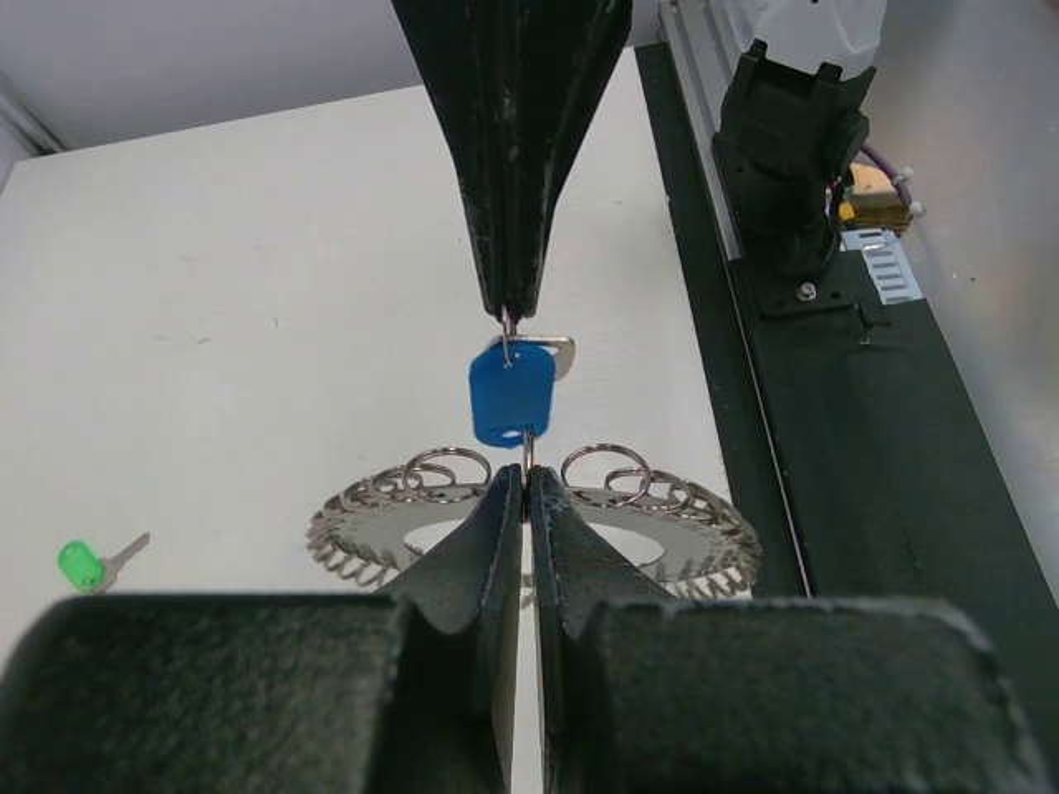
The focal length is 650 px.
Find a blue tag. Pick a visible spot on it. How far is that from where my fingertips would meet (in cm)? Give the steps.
Where the fingertips would meet: at (525, 482), depth ≈ 14.9 cm
Blue tag: at (508, 392), depth ≈ 16.6 cm
Forward = object depth - fingertip depth = 16.6 - 14.9 = 1.7 cm
Right of the fingertips ≈ -0.5 cm
Down from the fingertips ≈ -2.1 cm
Distance = √(forward² + right² + down²) = √(1.7² + (-0.5)² + (-2.1)²) = 2.7 cm
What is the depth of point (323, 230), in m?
0.60
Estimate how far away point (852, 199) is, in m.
0.52
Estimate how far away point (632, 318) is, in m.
0.51
